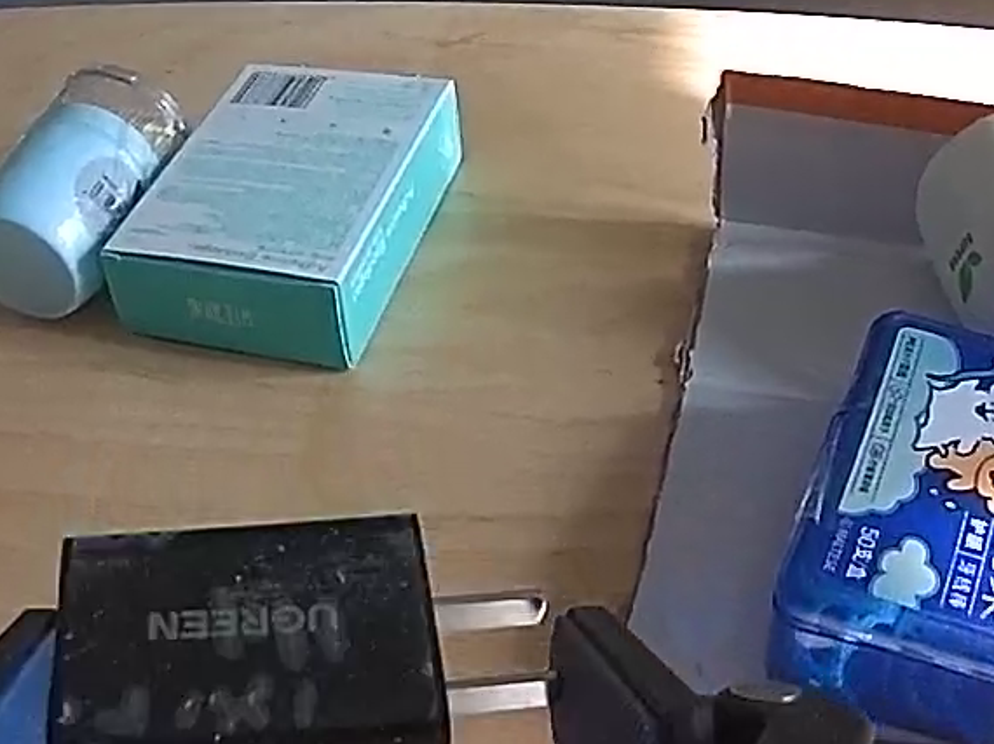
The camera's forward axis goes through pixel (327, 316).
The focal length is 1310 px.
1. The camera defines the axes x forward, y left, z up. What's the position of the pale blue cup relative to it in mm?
(340, 67, 31)
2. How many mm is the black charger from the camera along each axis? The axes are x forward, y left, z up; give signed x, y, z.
(123, 6, -33)
